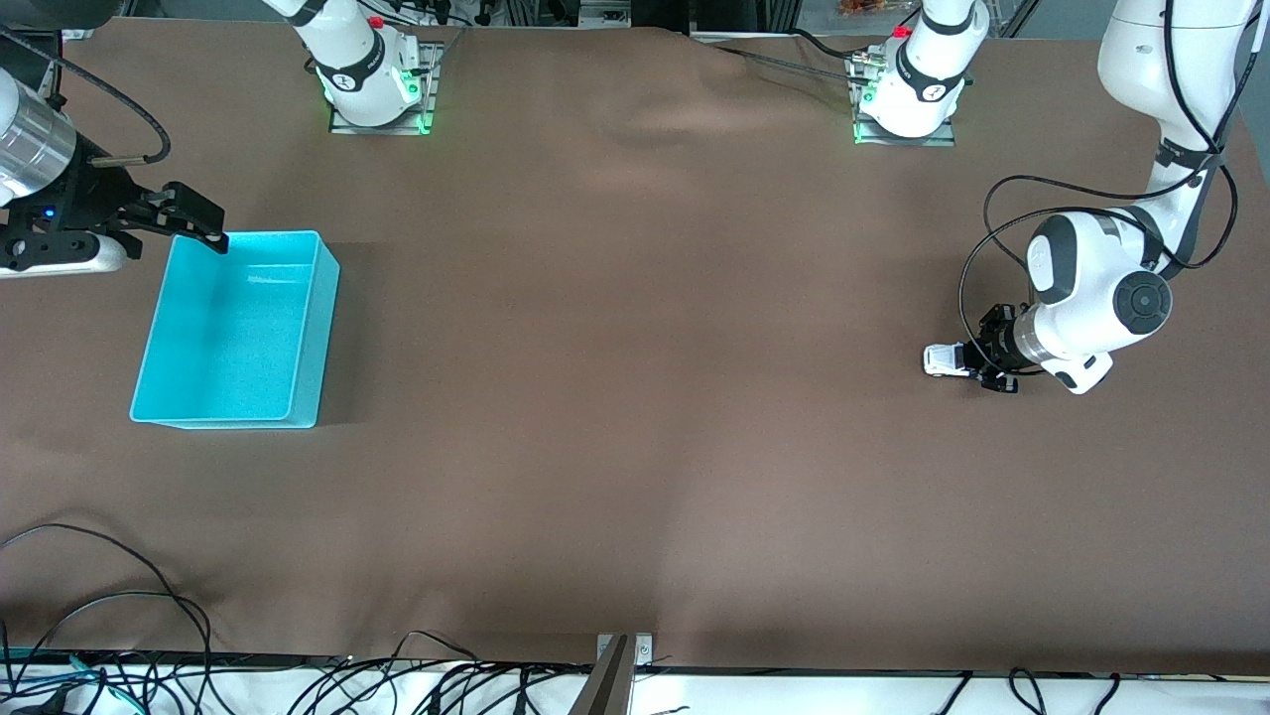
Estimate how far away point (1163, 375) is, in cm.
109.9
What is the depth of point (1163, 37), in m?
0.617
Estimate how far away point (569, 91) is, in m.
1.258
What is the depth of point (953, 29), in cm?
102.1
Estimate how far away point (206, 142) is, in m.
1.250
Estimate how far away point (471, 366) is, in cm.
110.0
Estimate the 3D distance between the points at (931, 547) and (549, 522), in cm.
59.6
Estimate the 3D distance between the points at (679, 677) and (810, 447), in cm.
40.5
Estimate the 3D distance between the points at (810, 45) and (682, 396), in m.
0.784
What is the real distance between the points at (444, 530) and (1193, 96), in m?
1.071
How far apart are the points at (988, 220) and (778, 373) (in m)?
0.502
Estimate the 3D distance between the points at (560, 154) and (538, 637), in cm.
84.6
